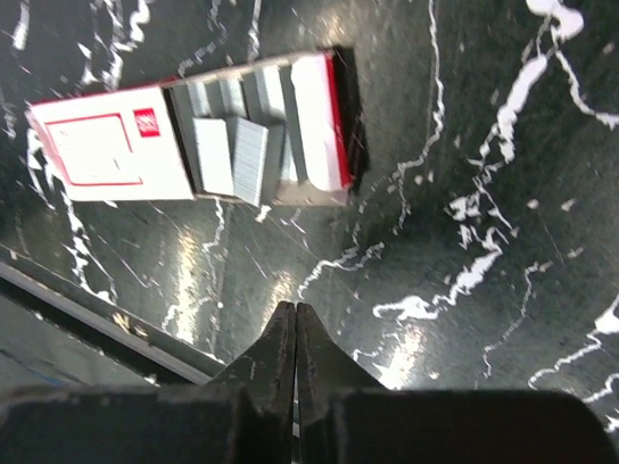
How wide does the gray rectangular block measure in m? about 0.015 metres
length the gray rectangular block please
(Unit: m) about 0.025 metres
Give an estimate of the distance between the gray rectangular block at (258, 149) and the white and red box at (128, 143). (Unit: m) about 0.053 metres
